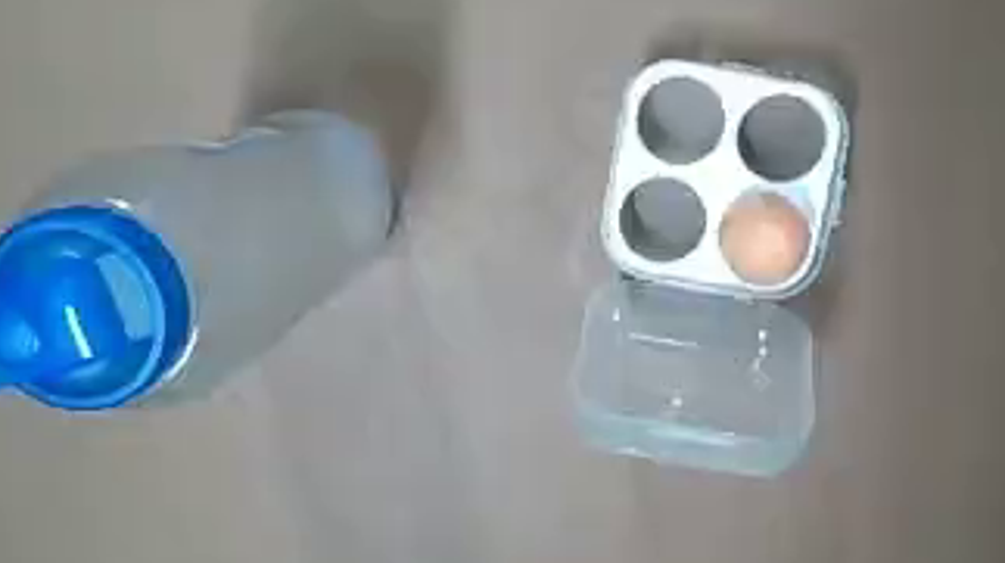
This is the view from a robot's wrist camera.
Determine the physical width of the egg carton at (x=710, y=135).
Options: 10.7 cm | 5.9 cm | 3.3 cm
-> 10.7 cm
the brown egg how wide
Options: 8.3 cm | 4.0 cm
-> 4.0 cm
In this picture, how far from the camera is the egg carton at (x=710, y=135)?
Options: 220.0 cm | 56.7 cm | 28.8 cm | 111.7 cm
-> 56.7 cm
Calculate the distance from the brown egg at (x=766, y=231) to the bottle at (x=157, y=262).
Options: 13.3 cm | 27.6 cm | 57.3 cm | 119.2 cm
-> 27.6 cm
